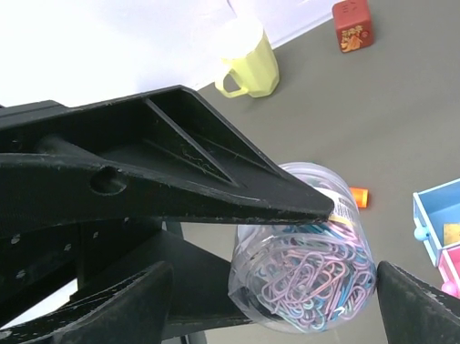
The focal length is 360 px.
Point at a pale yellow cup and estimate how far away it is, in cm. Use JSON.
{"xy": [245, 50], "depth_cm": 53.2}
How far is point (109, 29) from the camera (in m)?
0.621
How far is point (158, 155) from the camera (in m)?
0.128
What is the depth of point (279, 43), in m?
0.723
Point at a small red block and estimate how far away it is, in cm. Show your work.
Pixel: (352, 22)
Opposite edges: (335, 28), (371, 21)
Apparent size = √((371 - 335)² + (28 - 21)²) = 37 px
Physical size ≈ 5.6 cm
Distance from the camera = focal length × physical size / apparent size = 360 × 5.6 / 37 = 54.5 cm
